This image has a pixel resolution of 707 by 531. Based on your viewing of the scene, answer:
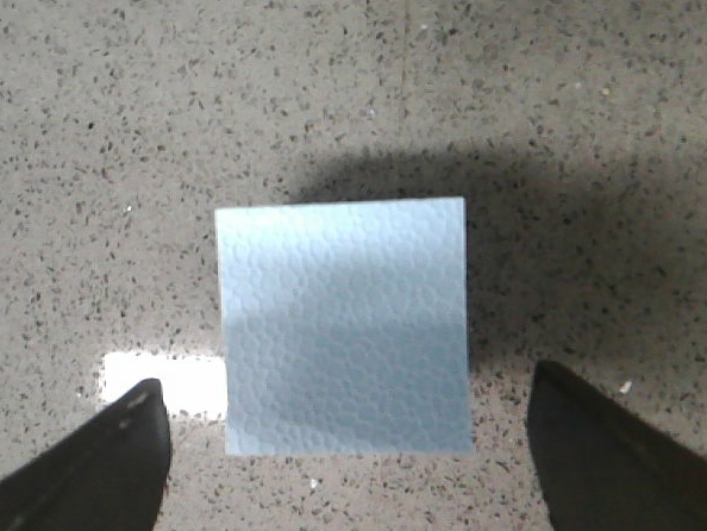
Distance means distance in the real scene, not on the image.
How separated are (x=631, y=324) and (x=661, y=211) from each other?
0.124 feet

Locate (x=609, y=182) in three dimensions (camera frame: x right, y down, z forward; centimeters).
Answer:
(8.3, -2.7, 19.2)

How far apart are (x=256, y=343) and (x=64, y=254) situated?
106 mm

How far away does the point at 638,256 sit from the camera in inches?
7.59

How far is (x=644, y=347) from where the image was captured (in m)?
0.19

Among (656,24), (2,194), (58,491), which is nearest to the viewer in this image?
(58,491)

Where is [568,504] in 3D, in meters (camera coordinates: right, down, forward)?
(0.036, 0.040, 0.100)

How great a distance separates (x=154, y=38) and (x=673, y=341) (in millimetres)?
201

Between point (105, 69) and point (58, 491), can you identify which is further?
point (105, 69)

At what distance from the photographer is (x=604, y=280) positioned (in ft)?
0.64

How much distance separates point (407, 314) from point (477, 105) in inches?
3.53

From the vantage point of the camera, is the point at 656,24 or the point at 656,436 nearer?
the point at 656,436

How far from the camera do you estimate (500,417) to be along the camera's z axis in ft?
0.66

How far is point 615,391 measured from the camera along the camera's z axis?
19.6 centimetres

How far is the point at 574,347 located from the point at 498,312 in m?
0.03

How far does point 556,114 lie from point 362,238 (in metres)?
0.09

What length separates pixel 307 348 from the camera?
0.14 m

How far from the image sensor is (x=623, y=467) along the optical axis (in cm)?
8.2

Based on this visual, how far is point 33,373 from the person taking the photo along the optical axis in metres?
0.21

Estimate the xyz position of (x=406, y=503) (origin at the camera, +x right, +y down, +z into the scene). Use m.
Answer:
(0.018, 0.081, 0.204)

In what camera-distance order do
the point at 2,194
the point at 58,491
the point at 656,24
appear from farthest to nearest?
the point at 2,194
the point at 656,24
the point at 58,491

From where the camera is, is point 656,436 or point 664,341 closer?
point 656,436

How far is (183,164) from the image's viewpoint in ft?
0.67
